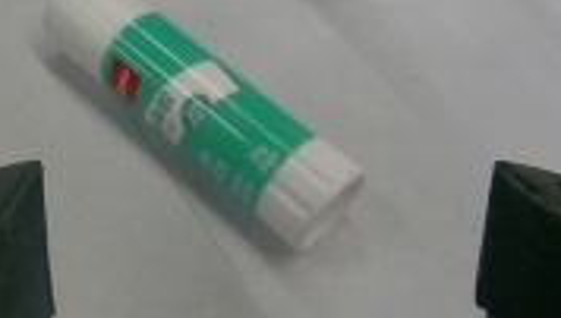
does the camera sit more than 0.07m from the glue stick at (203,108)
Yes
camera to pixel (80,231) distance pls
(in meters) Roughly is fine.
0.17m
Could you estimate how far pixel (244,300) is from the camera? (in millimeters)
166mm
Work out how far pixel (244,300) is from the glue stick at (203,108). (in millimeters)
48mm
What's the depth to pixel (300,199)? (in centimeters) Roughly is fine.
16cm
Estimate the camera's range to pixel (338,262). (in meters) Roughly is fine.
0.17m
